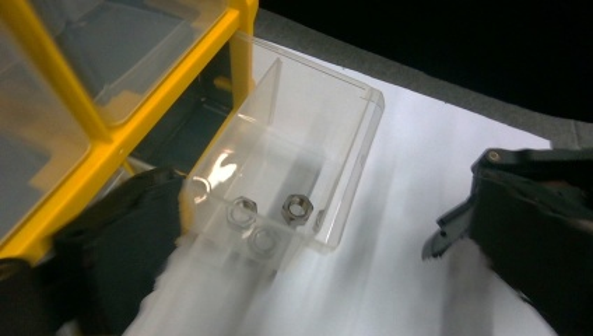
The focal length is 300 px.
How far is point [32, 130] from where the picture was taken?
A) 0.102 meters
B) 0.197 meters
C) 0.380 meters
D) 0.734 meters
A)

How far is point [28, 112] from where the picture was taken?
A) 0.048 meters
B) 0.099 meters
B)

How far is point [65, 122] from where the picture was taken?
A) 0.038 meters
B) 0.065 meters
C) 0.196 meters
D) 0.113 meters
D)

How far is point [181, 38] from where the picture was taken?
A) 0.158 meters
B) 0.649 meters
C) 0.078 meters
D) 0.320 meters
A)

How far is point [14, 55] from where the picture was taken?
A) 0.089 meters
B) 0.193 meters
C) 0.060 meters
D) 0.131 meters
A)

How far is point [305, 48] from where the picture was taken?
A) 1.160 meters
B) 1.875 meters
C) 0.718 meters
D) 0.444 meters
A)

